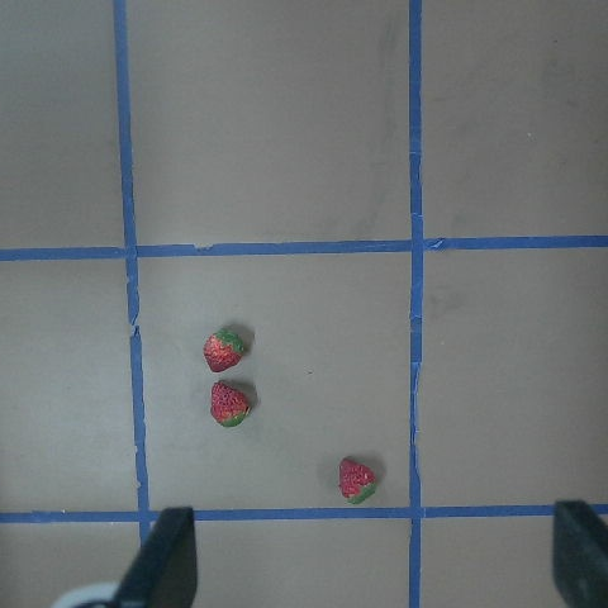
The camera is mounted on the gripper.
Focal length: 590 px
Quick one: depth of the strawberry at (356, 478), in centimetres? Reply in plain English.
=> The z-distance from the camera to the strawberry at (356, 478) is 49.7 centimetres.
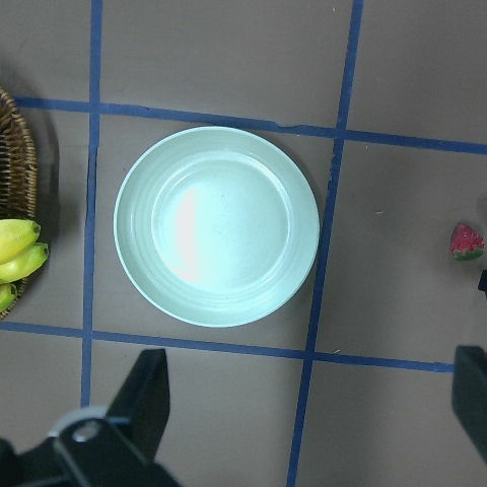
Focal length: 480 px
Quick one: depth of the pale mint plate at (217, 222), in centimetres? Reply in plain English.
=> The z-distance from the camera to the pale mint plate at (217, 222) is 47.1 centimetres.
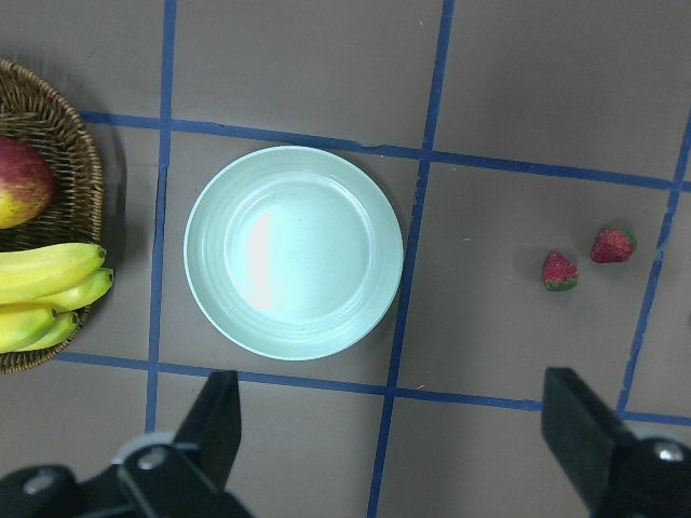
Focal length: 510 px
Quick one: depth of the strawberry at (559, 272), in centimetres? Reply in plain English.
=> The z-distance from the camera to the strawberry at (559, 272) is 46.0 centimetres.
